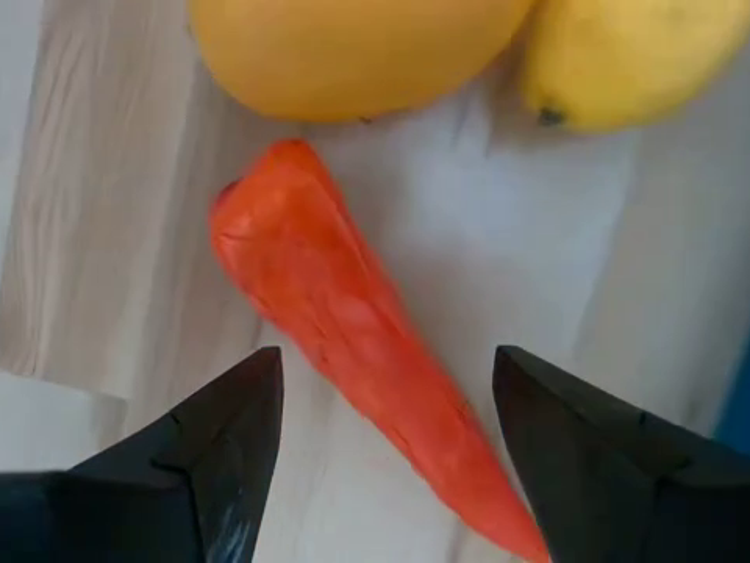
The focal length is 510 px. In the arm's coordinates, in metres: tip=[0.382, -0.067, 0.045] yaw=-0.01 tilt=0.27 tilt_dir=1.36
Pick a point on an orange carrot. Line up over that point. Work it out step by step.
Orange carrot: pixel (352, 352)
Going straight down, the gripper lands at: (381, 352)
Error right in the picture ≈ -0.008 m
Error up in the picture ≈ 0.000 m
Picture right, in the arm's axes = (cos(yaw), sin(yaw)) = (cos(-0.01), sin(-0.01)) = (1.000, -0.010)
Picture up, in the arm's axes = (-sin(yaw), cos(yaw)) = (0.010, 1.000)
Move = error right · picture right + error up · picture up = -0.008 · (1.000, -0.010) + 0.000 · (0.010, 1.000) = (-0.008, 0.000) m
Goal = tip + move = (0.382, -0.067) + (-0.008, 0.000) = (0.374, -0.067) m
Length of the move = √((-0.008)² + 0.000²) = 0.008 m
Lined up already (within 0.02 m)? 0.008 < 0.02, so yes
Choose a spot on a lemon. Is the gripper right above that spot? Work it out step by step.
Lemon: pixel (633, 55)
Going straight down, the gripper lands at: (381, 352)
Error right in the picture ≈ 0.050 m
Error up in the picture ≈ 0.068 m
Picture right, in the arm's axes = (cos(yaw), sin(yaw)) = (cos(-0.01), sin(-0.01)) = (1.000, -0.010)
Picture up, in the arm's axes = (-sin(yaw), cos(yaw)) = (0.010, 1.000)
Move = error right · picture right + error up · picture up = 0.050 · (1.000, -0.010) + 0.068 · (0.010, 1.000) = (0.051, 0.068) m
Goal = tip + move = (0.382, -0.067) + (0.051, 0.068) = (0.433, 0.001) m
Length of the move = √(0.051² + 0.068²) = 0.085 m
Lined up (within 0.02 m)? 0.085 ≥ 0.02, so no
